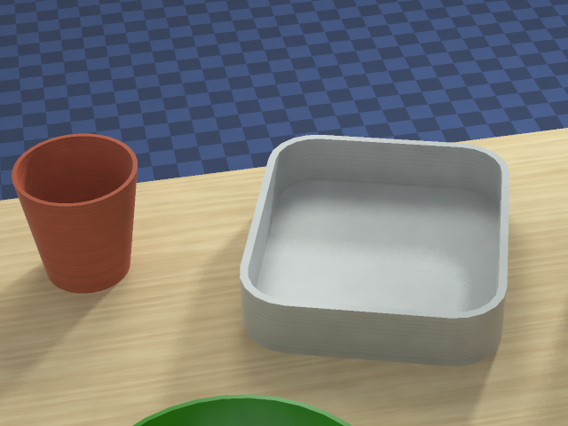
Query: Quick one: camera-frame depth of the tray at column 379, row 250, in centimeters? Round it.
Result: 95 centimeters
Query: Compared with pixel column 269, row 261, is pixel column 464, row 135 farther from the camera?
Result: yes
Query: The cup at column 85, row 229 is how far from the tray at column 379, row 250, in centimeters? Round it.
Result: 20 centimeters
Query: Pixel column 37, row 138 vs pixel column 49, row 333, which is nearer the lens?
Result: pixel column 49, row 333
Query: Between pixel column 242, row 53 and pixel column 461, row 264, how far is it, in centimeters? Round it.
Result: 162 centimeters
